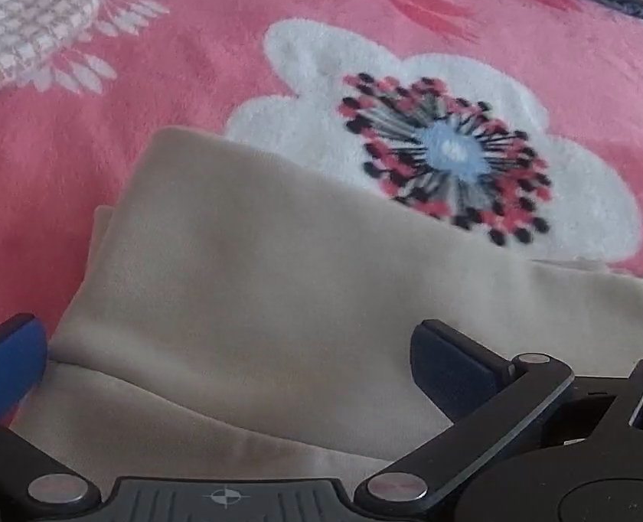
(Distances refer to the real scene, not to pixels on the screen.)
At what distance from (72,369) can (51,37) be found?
190mm

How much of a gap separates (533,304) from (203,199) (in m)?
0.119

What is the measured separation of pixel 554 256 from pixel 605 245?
0.042 metres

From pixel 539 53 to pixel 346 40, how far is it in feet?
0.621

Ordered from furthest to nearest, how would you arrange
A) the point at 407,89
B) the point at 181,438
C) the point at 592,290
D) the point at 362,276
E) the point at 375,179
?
the point at 407,89 → the point at 375,179 → the point at 592,290 → the point at 362,276 → the point at 181,438

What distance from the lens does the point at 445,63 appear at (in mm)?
370

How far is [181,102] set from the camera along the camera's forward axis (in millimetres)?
263

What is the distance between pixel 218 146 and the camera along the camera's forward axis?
0.179 m

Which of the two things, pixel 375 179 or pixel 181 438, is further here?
pixel 375 179

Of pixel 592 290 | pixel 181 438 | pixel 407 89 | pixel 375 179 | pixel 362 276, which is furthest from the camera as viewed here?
pixel 407 89

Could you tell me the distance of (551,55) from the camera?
43.8 centimetres

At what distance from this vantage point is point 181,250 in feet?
0.536

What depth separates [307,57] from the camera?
32.3cm

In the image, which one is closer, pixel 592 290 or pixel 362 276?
pixel 362 276

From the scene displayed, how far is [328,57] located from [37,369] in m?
0.260

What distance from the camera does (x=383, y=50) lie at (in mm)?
355

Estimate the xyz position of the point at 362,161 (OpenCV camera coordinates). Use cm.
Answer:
(2.0, -4.7, 27.2)

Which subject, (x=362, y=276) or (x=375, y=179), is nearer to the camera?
(x=362, y=276)

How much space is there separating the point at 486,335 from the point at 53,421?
129 millimetres

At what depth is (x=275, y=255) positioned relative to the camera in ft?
0.558

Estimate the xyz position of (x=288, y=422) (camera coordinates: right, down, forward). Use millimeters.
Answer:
(-8, 42, 146)

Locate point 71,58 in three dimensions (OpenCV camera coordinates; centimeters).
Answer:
(-12.8, -10.4, 26.4)

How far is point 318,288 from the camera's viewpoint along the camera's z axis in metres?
0.169
